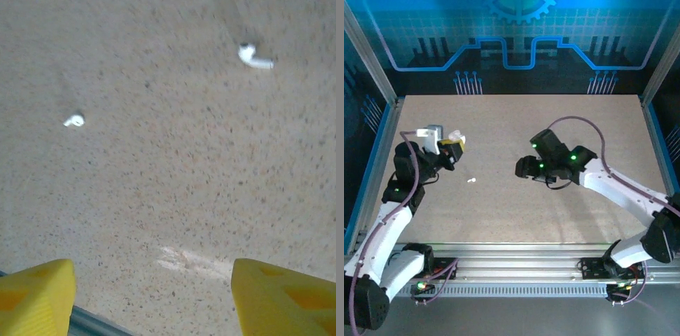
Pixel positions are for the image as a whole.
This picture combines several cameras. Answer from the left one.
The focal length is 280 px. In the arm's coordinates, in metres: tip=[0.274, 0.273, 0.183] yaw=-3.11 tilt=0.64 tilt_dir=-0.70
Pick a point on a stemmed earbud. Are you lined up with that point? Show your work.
Stemmed earbud: pixel (249, 55)
Going straight down, the gripper lands at: (247, 200)
Gap right in the image ~ 0.003 m
Gap up in the image ~ 0.124 m
Image right, in the arm's axes = (cos(yaw), sin(yaw)) = (cos(-3.11), sin(-3.11)) = (-1.000, -0.032)
Image up, in the arm's axes = (-sin(yaw), cos(yaw)) = (0.032, -1.000)
Move = gap right * image right + gap up * image up = 0.003 * (-1.000, -0.032) + 0.124 * (0.032, -1.000) = (0.001, -0.124) m
New position = tip + move = (0.274, 0.273) + (0.001, -0.124) = (0.275, 0.149) m
Length of the move = sqrt(0.001**2 + (-0.124)**2) = 0.124 m
Lined up (within 0.02 m)? 0.124 >= 0.02, so no
